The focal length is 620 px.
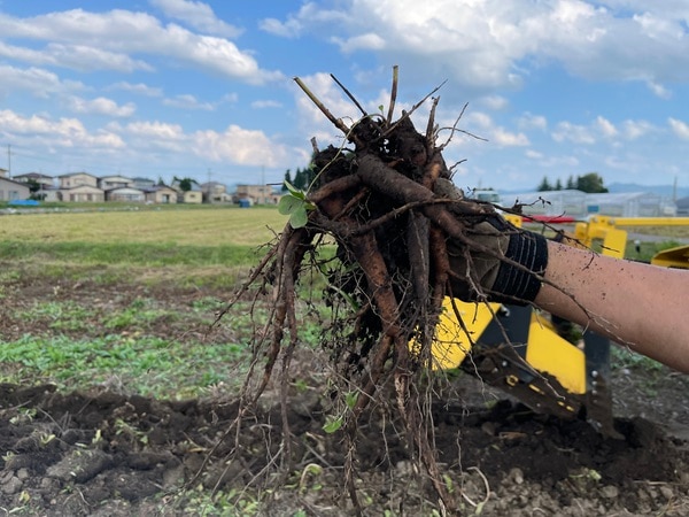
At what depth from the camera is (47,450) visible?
3047 millimetres

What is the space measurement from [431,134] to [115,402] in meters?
2.67

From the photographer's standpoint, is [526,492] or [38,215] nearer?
[526,492]

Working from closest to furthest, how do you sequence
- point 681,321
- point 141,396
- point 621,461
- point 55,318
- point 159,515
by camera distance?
point 681,321
point 159,515
point 621,461
point 141,396
point 55,318

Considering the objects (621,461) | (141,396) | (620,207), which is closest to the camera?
(621,461)

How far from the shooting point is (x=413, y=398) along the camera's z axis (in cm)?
189

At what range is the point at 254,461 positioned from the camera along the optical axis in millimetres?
2967

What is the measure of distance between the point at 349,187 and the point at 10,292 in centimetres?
694

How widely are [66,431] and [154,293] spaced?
4.65 m

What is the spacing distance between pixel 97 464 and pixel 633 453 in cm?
264

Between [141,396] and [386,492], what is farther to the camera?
[141,396]

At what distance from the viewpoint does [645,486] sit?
2.96 m

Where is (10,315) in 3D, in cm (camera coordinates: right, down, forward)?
(-333, 57, 617)

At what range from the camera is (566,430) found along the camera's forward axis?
3.39 metres

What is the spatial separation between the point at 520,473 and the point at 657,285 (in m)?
1.53

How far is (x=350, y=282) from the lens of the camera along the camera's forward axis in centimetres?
214

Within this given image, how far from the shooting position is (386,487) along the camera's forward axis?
2.86 meters

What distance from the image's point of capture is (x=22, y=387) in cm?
403

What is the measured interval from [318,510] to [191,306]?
4726 mm

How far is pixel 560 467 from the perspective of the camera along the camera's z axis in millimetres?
3027

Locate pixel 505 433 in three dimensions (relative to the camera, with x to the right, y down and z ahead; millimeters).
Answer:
(892, 968, 3416)

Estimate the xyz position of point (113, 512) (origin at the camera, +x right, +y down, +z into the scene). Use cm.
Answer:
(-97, 107, 260)

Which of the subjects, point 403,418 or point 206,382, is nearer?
point 403,418
